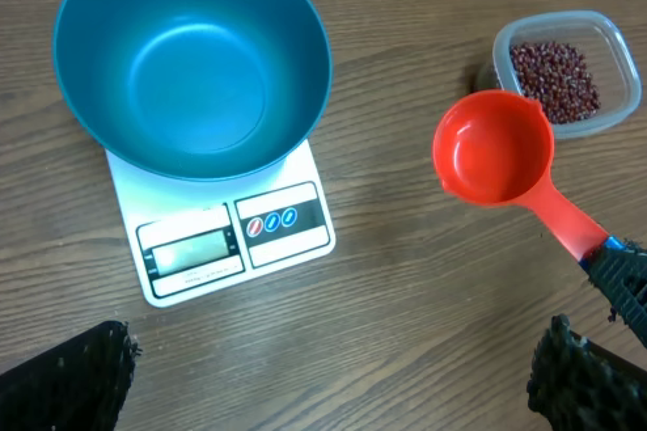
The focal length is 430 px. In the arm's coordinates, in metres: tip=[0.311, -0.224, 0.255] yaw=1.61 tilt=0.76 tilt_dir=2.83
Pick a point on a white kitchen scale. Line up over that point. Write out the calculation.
White kitchen scale: pixel (218, 233)
Going straight down, the gripper lands at: (235, 314)
Offset right in the picture ≈ -0.019 m
Offset up in the picture ≈ 0.060 m
Picture right, in the arm's axes = (cos(yaw), sin(yaw)) = (cos(1.61), sin(1.61)) = (-0.039, 0.999)
Picture up, in the arm's axes = (-sin(yaw), cos(yaw)) = (-0.999, -0.039)
Move = offset right * picture right + offset up * picture up = -0.019 * (-0.039, 0.999) + 0.060 * (-0.999, -0.039) = (-0.059, -0.021) m
Goal = tip + move = (0.311, -0.224) + (-0.059, -0.021) = (0.252, -0.245) m
Distance to move = sqrt((-0.059)^2 + (-0.021)^2) = 0.063 m
Lined up already (within 0.02 m)? 0.063 >= 0.02, so no
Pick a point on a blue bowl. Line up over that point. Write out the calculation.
Blue bowl: pixel (195, 66)
Going straight down, the gripper lands at: (235, 314)
Offset right in the picture ≈ -0.046 m
Offset up in the picture ≈ 0.187 m
Picture right, in the arm's axes = (cos(yaw), sin(yaw)) = (cos(1.61), sin(1.61)) = (-0.039, 0.999)
Picture up, in the arm's axes = (-sin(yaw), cos(yaw)) = (-0.999, -0.039)
Move = offset right * picture right + offset up * picture up = -0.046 * (-0.039, 0.999) + 0.187 * (-0.999, -0.039) = (-0.185, -0.053) m
Goal = tip + move = (0.311, -0.224) + (-0.185, -0.053) = (0.126, -0.277) m
Distance to move = sqrt((-0.185)^2 + (-0.053)^2) = 0.192 m
Lined up already (within 0.02 m)? 0.192 >= 0.02, so no
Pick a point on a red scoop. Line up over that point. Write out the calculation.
Red scoop: pixel (494, 138)
Going straight down, the gripper lands at: (235, 314)
Offset right in the picture ≈ 0.129 m
Offset up in the picture ≈ 0.105 m
Picture right, in the arm's axes = (cos(yaw), sin(yaw)) = (cos(1.61), sin(1.61)) = (-0.039, 0.999)
Picture up, in the arm's axes = (-sin(yaw), cos(yaw)) = (-0.999, -0.039)
Move = offset right * picture right + offset up * picture up = 0.129 * (-0.039, 0.999) + 0.105 * (-0.999, -0.039) = (-0.110, 0.125) m
Goal = tip + move = (0.311, -0.224) + (-0.110, 0.125) = (0.201, -0.099) m
Distance to move = sqrt((-0.110)^2 + 0.125^2) = 0.167 m
Lined up already (within 0.02 m)? 0.167 >= 0.02, so no
